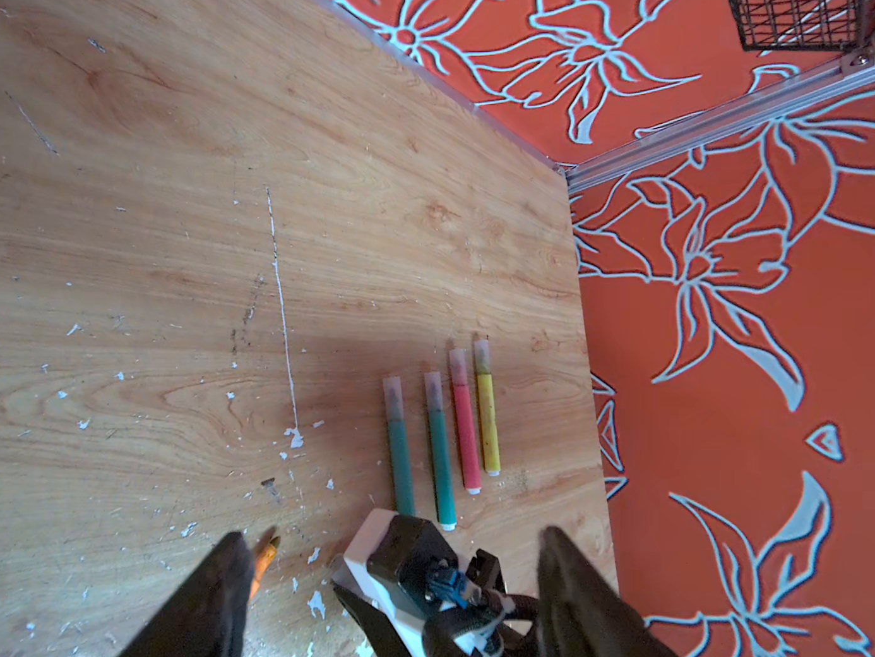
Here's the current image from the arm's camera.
[request] Should the gripper move to the right or to the left in order to line up with the yellow pen near (480, 345)?
[reply] right
[request] Say left or right: where is the gripper relative to the teal pen near (438, 429) in the picture?
[reply] left
